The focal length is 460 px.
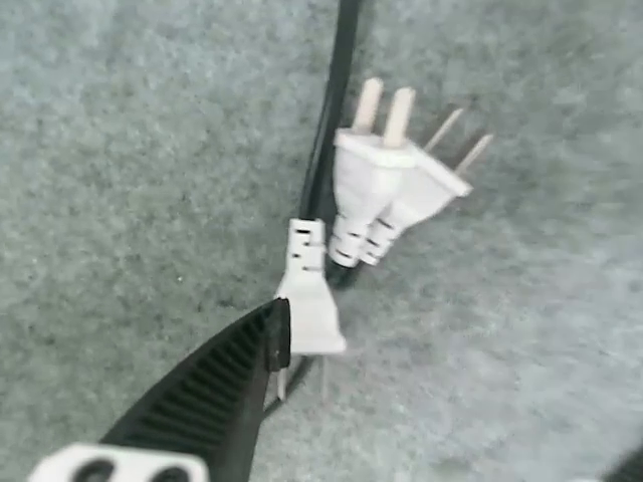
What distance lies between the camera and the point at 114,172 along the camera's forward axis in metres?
0.13

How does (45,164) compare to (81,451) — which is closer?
(81,451)

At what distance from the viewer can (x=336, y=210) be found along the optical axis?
0.14 meters

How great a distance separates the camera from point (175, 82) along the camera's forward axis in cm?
12.6

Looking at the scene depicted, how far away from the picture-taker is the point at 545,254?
163 mm

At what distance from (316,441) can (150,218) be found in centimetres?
10.6

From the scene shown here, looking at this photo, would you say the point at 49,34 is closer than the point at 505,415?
Yes

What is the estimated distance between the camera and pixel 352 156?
129mm

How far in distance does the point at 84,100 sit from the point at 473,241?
0.417ft

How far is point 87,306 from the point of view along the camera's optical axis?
14.4 centimetres

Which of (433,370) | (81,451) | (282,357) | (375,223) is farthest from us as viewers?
(433,370)

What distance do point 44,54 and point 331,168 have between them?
0.08m

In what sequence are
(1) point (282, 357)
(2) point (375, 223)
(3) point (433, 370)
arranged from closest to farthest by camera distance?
(1) point (282, 357)
(2) point (375, 223)
(3) point (433, 370)

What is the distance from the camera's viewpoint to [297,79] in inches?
5.17

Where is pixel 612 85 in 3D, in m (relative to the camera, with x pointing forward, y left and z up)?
(0.145, -0.094, 0.048)

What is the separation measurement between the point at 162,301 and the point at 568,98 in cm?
14.4

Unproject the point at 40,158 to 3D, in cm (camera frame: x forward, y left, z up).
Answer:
(12.7, 7.6, 2.2)

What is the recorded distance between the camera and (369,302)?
0.16 m

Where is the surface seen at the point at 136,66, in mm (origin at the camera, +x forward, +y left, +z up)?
(123, 49, 45)

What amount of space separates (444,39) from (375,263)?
0.07m

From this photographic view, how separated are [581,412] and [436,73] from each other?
156 millimetres

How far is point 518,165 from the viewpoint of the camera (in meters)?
0.15
